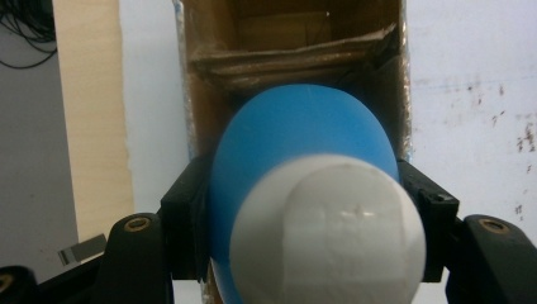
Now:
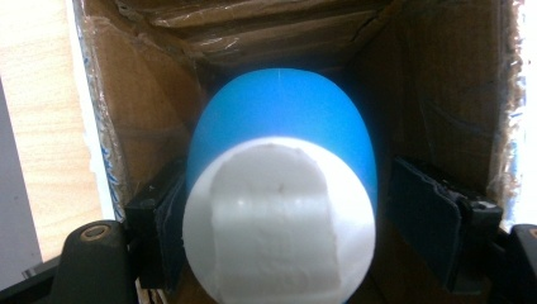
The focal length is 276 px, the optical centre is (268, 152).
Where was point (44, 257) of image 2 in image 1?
[81, 239]
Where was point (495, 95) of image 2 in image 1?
[398, 127]
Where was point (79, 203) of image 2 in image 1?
[114, 195]
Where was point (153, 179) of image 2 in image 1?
on the gripper
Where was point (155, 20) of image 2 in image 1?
[210, 70]
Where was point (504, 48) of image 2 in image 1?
[401, 103]
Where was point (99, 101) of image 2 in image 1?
[190, 119]
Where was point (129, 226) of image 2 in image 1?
on the gripper
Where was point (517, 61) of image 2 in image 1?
[406, 110]
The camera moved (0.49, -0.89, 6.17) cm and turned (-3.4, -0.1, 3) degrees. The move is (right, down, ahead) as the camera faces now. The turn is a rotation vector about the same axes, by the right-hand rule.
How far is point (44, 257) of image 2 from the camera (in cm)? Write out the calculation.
Match in image 1: (81, 239)
Lens distortion: small
Without the rotation = (81, 239) rotated by (3.4, 0.1, -3) degrees = (89, 231)
Shift in x = 89 − 44 = 45 px
Pixels from centre = 89 − 268 = -179 px
Depth = (focal length × move right − pixels from centre × move ahead) ÷ shift = (276 × 0.49 − (-179) × 6.17) ÷ 45 = (135.24 − (-1104.43)) ÷ 45 = 1239.67 ÷ 45 = 27.5 cm
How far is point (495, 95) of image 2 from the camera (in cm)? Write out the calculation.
Match in image 1: (398, 127)
Lens distortion: small
Without the rotation = (398, 127) rotated by (3.4, 0.1, -3) degrees = (398, 103)
Shift in x = 398 − 495 = -97 px
Pixels from centre = 398 − 268 = 130 px
Depth = (focal length × move right − pixels from centre × move ahead) ÷ shift = (276 × 0.49 − 130 × 6.17) ÷ (-97) = (135.24 − 802.1) ÷ (-97) = -666.86 ÷ (-97) = 6.9 cm
